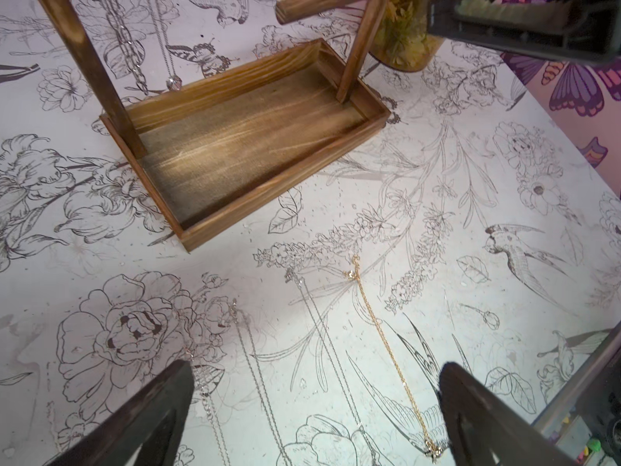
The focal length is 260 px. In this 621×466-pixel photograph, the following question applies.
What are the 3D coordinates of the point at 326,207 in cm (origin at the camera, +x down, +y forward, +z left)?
(-2.9, 32.1, -2.0)

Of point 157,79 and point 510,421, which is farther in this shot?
point 157,79

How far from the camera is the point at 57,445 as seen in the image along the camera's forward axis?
0.203 m

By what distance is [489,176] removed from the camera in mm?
403

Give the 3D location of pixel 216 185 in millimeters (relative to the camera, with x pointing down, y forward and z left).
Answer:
(-51, 298, 106)

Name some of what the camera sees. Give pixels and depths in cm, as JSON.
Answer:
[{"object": "table", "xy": [481, 182], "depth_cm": 39.5}]

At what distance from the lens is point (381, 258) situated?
0.313 m

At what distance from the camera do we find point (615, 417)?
0.291m

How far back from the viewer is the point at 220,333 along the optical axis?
0.250 meters

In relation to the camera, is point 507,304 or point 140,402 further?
point 507,304

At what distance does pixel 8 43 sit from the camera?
31.0 centimetres

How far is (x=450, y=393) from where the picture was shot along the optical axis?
3.64 inches

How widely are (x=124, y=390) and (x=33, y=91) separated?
1.045 ft

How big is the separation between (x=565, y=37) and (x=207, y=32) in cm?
42.7

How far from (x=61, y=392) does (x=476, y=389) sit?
11.42 inches

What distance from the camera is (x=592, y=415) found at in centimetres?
29.0

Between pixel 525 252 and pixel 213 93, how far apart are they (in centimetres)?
46.6
